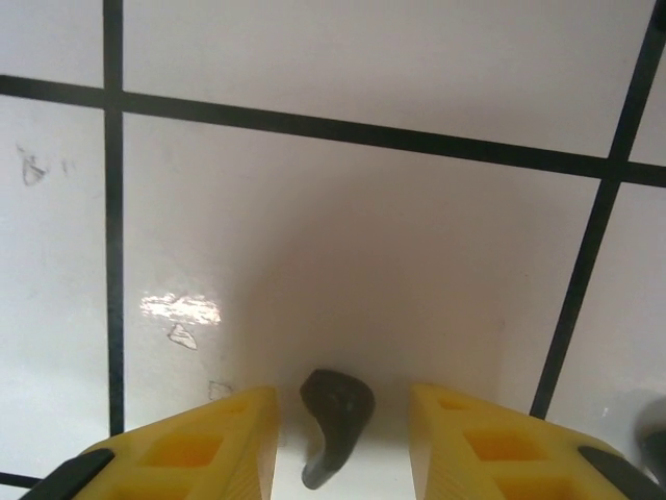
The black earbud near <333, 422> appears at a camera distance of 9cm.
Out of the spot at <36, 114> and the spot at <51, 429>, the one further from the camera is the spot at <51, 429>.
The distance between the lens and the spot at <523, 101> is 8cm.
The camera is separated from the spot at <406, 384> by 9cm.
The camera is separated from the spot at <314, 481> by 10cm.
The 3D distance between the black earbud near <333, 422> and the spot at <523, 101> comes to 8cm.
